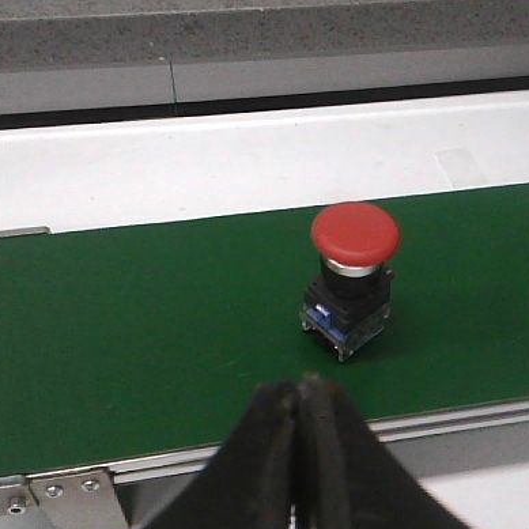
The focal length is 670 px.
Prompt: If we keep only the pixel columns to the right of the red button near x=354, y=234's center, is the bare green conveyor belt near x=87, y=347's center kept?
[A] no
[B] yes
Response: A

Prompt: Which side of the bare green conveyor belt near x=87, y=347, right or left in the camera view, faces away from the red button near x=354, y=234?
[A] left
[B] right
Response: A

